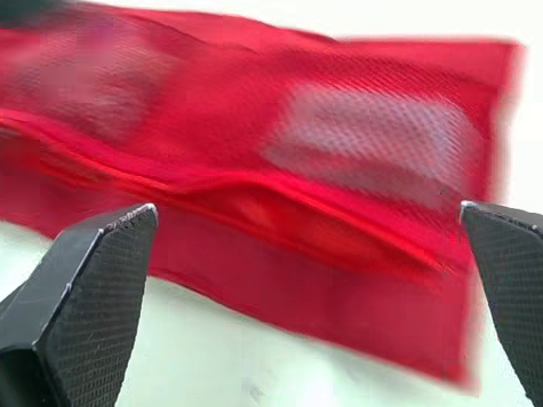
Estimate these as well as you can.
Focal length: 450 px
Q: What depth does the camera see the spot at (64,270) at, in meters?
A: about 0.066 m
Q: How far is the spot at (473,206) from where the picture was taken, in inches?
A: about 3.9 in
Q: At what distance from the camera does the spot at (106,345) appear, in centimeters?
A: about 7.3 cm
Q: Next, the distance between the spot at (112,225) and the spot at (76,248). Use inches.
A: about 0.4 in
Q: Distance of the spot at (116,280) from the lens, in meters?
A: about 0.076 m
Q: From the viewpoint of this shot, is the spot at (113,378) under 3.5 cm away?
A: no
